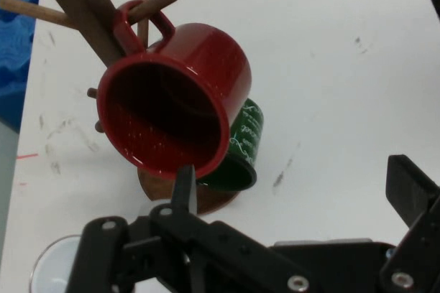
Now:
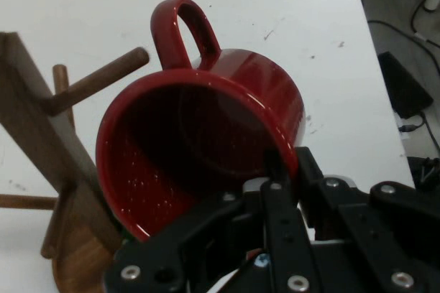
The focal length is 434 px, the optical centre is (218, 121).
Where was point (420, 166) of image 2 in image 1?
out of view
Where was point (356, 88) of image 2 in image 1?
[401, 5]
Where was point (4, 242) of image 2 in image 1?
[111, 173]
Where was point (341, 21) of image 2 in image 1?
out of view
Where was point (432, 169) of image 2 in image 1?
out of view
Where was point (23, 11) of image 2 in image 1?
out of view
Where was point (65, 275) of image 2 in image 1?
[162, 191]
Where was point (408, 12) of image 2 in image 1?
out of view
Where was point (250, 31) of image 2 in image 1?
out of view
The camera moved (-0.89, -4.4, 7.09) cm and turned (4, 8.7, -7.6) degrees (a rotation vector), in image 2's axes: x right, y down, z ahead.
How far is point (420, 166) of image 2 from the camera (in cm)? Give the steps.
Same point in image 1: out of view, so can't triangulate
Depth by eye ≈ 94.5 cm
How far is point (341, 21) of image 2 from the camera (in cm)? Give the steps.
Same point in image 1: out of view, so can't triangulate
Depth by eye ≈ 63.3 cm
